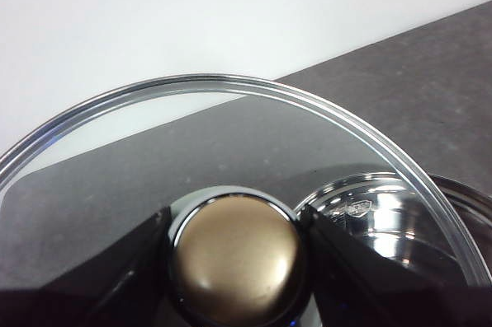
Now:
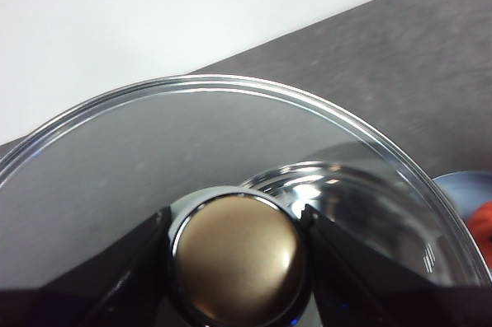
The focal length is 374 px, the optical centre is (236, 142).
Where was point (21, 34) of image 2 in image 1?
[128, 42]
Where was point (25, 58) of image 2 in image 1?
[128, 64]
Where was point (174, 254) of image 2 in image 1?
moved
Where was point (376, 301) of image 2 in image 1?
on the gripper
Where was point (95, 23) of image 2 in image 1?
[189, 33]
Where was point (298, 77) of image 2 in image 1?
[381, 87]
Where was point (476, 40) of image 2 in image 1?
out of view
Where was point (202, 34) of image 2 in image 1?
[285, 43]
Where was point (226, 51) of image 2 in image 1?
[307, 60]
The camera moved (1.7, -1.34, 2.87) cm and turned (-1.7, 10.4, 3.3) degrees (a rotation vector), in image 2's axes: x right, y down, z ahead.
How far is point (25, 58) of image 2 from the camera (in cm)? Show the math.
Match in image 1: (128, 64)
Lens distortion: small
Without the rotation = (128, 64) rotated by (1.7, -10.4, -3.3) degrees = (43, 55)
Parallax in x = 43 − 25 = 18 px
Pixels from centre = 43 − 236 = -193 px
Depth = (focal length × move right − pixels from centre × move ahead) / parallax = (374 × 1.7 − (-193) × 2.87) / 18 = (635.8 − (-553.91)) / 18 = 1189.71 / 18 = 66.1 cm
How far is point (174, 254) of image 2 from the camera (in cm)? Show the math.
Match in image 1: it moved, so can't triangulate
Depth ≈ 10.3 cm
